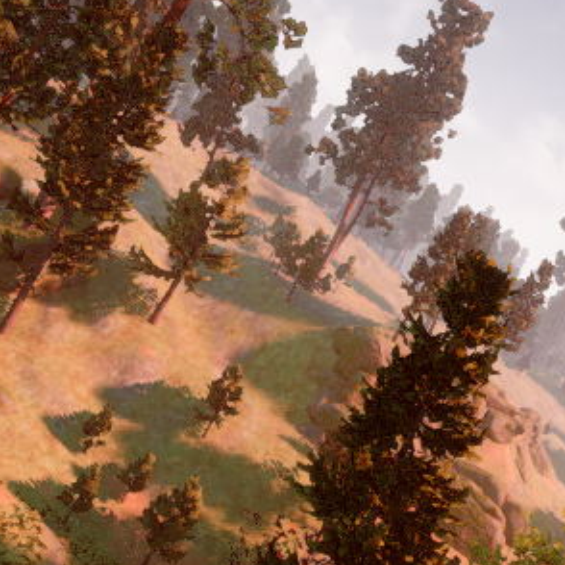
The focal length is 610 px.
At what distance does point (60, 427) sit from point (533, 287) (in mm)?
54728

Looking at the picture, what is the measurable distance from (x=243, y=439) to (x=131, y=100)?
26597 millimetres

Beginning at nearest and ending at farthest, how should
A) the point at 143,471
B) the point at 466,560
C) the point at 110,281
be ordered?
the point at 143,471 → the point at 466,560 → the point at 110,281

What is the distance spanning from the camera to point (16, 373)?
44902 mm

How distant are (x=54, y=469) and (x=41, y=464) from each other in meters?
0.83

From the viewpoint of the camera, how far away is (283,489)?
47094mm

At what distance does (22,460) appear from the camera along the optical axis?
3843 cm

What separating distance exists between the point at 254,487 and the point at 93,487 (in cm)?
1364

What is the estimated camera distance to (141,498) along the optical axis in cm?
4200

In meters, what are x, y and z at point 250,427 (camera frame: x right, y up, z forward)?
(-2.12, -12.03, 52.05)

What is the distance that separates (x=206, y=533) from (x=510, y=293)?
26426 millimetres

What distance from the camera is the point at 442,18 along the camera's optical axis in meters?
75.3

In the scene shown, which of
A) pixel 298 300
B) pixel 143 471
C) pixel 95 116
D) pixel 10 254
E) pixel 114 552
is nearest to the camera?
pixel 114 552

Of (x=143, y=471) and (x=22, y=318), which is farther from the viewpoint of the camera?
(x=22, y=318)

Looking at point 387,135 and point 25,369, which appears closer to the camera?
point 25,369

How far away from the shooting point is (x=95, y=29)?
137ft

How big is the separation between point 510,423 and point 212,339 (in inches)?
1389

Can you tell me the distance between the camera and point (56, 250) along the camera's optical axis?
47.7 metres

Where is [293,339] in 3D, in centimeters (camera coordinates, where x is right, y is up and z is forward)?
(162, -577, 6280)

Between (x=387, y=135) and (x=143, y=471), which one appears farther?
(x=387, y=135)

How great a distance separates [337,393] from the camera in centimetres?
5805

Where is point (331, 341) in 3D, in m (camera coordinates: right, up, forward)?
(5.49, -6.01, 62.60)

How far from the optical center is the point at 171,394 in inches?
2002
